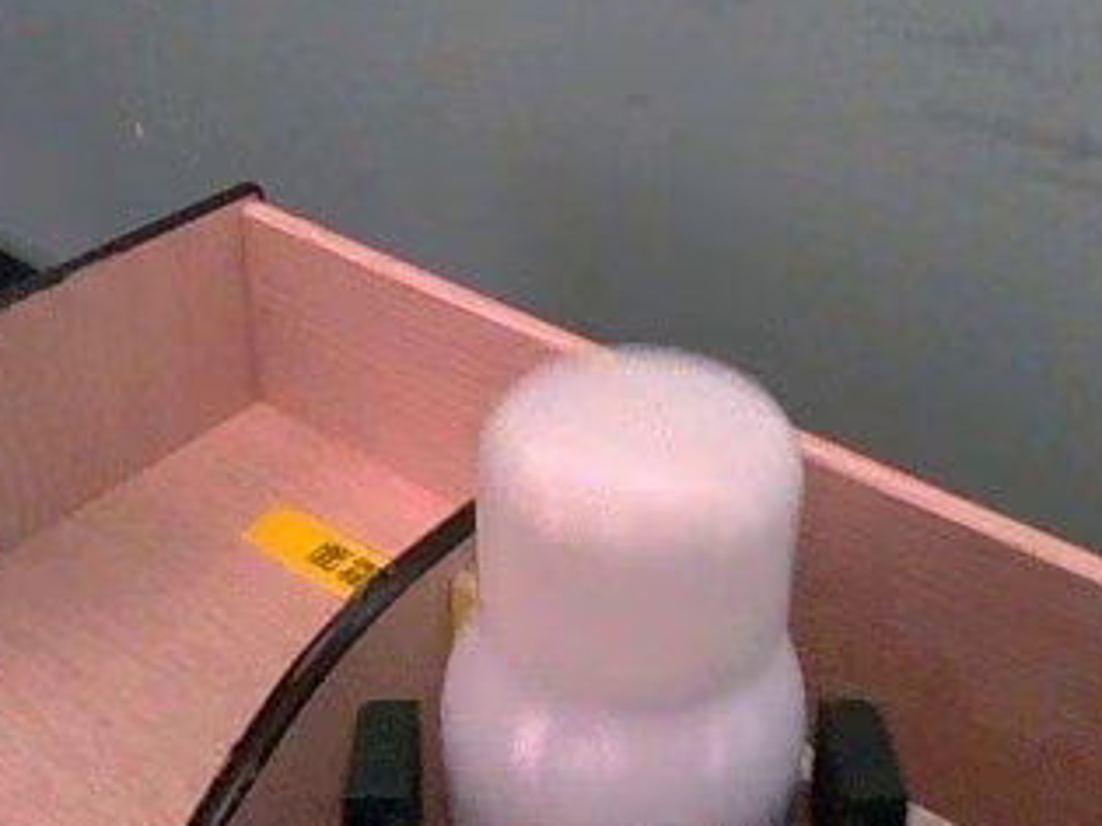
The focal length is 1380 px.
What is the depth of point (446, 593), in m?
0.224
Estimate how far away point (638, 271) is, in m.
0.373
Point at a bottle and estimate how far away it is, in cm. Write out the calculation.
Pixel: (627, 635)
Edges: (441, 698), (802, 692)
Span in the image = √((802 − 441)² + (698 − 692)²) = 361 px
Physical span ≈ 3.9 cm
Distance from the camera = focal length × physical span ÷ span in the image = 1380 × 3.9 ÷ 361 = 14.9 cm
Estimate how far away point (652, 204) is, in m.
0.359
